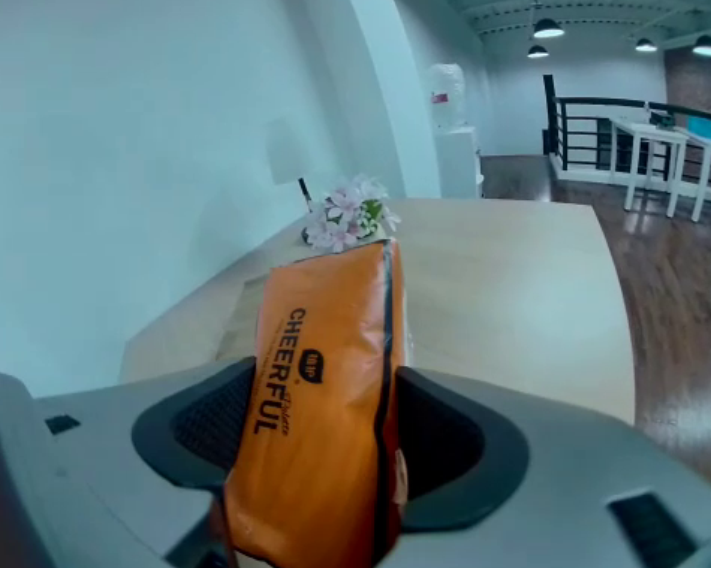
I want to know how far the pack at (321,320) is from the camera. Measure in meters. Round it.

0.11

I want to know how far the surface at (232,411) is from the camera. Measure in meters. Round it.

0.08

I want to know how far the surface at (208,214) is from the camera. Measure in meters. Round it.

0.64

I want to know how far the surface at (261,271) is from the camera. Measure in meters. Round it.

0.65

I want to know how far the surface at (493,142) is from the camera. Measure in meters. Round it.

3.36

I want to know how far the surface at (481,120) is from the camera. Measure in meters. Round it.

3.01

